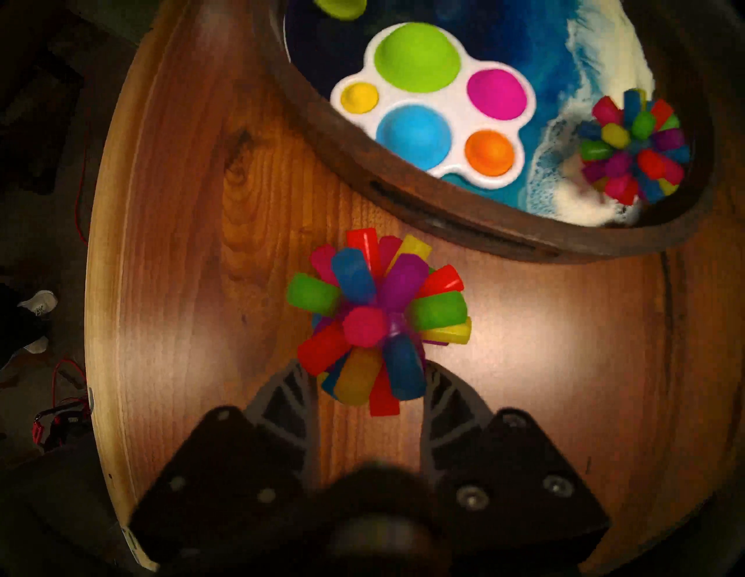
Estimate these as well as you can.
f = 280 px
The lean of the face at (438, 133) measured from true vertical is 73 deg.
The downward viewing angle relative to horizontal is 87 deg.
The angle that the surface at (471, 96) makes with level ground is 4 deg.
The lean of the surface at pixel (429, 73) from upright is 59 deg.
